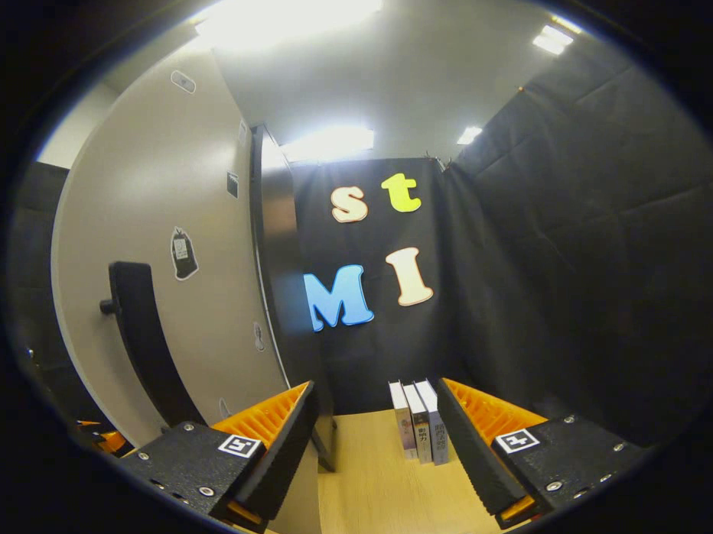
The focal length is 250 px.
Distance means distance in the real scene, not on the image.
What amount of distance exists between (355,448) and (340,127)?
3.004 m

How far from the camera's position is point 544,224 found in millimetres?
553

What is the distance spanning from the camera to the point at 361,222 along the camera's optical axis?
3.684 feet

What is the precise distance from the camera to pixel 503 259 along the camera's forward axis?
764mm

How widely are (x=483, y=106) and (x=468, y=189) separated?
2.054 meters

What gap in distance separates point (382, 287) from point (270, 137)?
782 millimetres

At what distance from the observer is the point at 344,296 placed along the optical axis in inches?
40.17

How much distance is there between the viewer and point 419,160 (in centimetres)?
126.1

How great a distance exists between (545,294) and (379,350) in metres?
0.677

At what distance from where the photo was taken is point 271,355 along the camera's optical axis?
33.9 centimetres

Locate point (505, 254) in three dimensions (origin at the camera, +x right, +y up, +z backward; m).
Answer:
(0.527, 0.057, -0.756)

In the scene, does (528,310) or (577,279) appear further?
(528,310)

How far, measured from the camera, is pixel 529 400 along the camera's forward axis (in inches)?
21.41

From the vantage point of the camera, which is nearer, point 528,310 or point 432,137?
point 528,310

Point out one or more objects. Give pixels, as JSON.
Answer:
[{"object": "dark curved handle", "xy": [140, 338]}]

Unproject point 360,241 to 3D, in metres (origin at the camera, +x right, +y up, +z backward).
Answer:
(0.018, 0.133, -1.096)

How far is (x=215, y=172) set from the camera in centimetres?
24.6

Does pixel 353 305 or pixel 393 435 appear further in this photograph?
pixel 353 305
